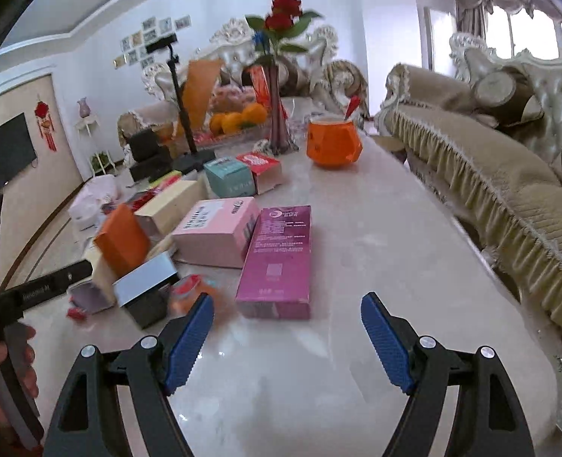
Question: Quick one: depth of the spot at pixel (276,73) in millimetres? Return JSON.
Answer: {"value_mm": 387}

Question: How far is the purple box at (279,259) from where the picture was taken in millimetres? Return JSON.
Answer: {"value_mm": 192}

Question: Give me the range from the camera to the spot at pixel (111,289). In millimetres, please. Return JSON.
Answer: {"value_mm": 205}

Question: I want to know how far the spot at pixel (449,287) is from the camera. In millimetres, please. Return JSON.
Answer: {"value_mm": 166}

Question: Does the spot at pixel (136,272) appear closer to the camera than the spot at pixel (462,119) in this picture? Return JSON.
Answer: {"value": true}

